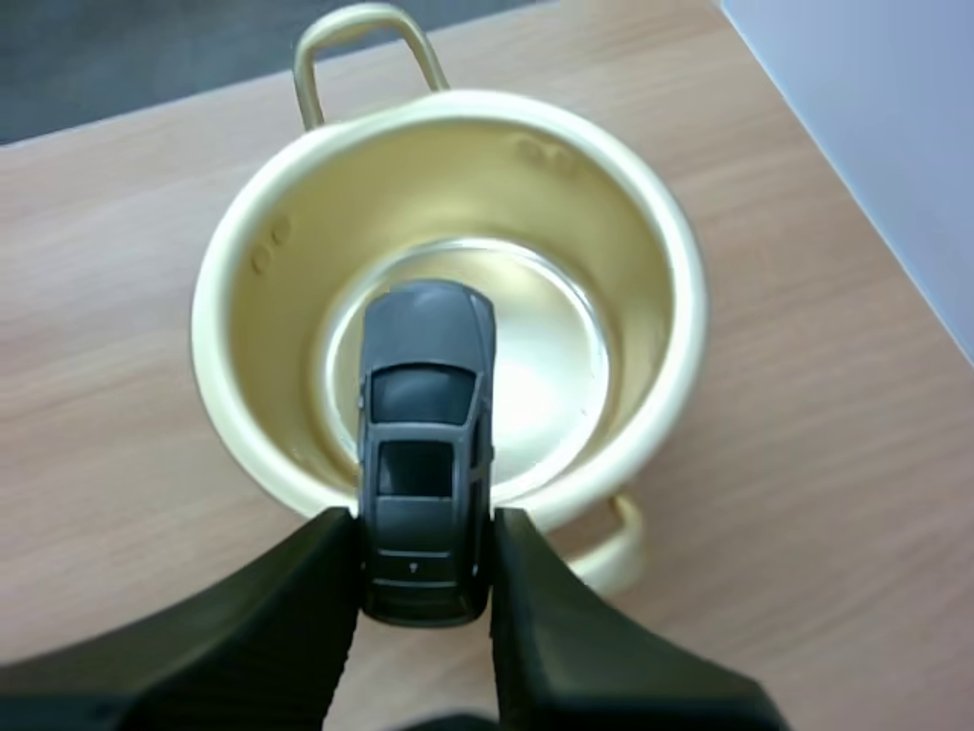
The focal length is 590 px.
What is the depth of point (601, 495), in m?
0.162
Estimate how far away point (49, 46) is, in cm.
140.0
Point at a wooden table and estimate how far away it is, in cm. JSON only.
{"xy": [124, 305], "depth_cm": 27.2}
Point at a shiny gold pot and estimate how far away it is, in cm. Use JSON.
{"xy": [638, 258], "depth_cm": 21.1}
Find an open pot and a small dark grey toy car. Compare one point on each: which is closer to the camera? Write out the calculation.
Open pot: at (670, 273), depth ≈ 18.7 cm
Small dark grey toy car: at (426, 410), depth ≈ 10.6 cm
Depths: 10.6 < 18.7
Closer to the camera: small dark grey toy car
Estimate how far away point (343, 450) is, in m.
0.233
